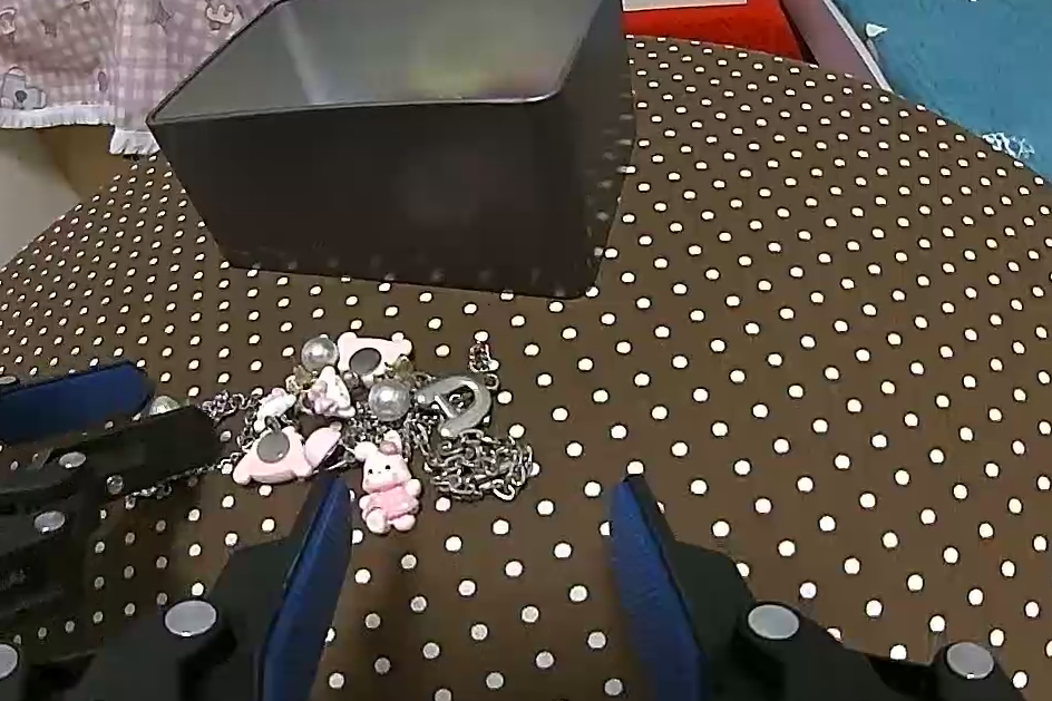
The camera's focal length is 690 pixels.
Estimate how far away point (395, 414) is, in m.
0.180
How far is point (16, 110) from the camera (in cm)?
82.1
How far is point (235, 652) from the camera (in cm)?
7.2
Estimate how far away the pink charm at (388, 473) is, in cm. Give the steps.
Physical span: about 2.4 cm
Endpoints: (385, 434), (393, 529)
Span in pixels = sqrt((393 - 385)^2 + (529 - 434)^2) = 95 px
Distance from the camera = focal length * physical span / span in pixels = 690 * 2.4 / 95 = 17.4 cm
